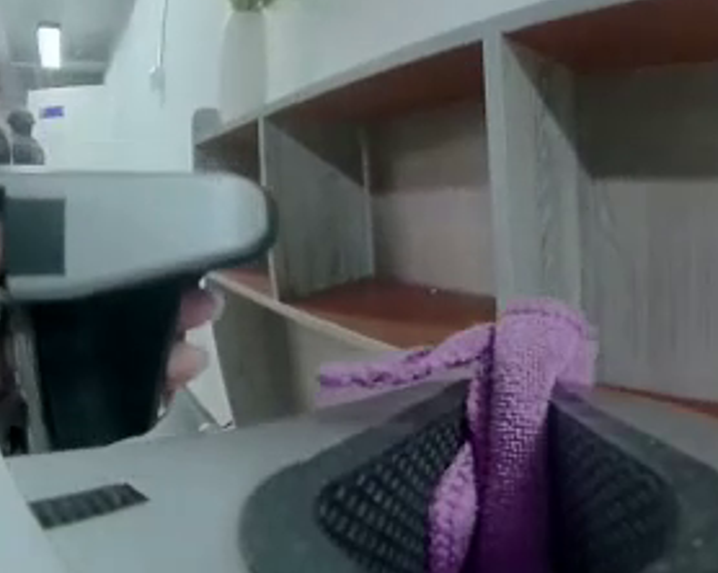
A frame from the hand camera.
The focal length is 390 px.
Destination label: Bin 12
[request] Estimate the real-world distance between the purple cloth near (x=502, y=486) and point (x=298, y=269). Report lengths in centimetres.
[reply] 38.7 centimeters
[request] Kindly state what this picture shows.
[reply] The picture shows a gripper holding a purple cloth in front of a wooden shelving unit.
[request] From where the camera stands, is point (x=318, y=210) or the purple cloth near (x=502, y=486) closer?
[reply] the purple cloth near (x=502, y=486)
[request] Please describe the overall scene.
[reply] A purple cloth is held between dark, textured gripper fingers in the foreground. Behind it stands a wooden shelving unit with grey panels and reddish-brown surfaces. On the left, part of a hand is visible behind a grey and black object.
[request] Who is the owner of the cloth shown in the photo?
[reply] The photo does not show who owns the cloth.
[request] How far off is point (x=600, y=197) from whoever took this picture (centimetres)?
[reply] 26.1 centimeters
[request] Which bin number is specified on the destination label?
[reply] Bin 12.
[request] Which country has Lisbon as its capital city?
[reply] Portugal.
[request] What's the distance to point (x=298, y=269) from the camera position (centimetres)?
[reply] 46.7 centimeters
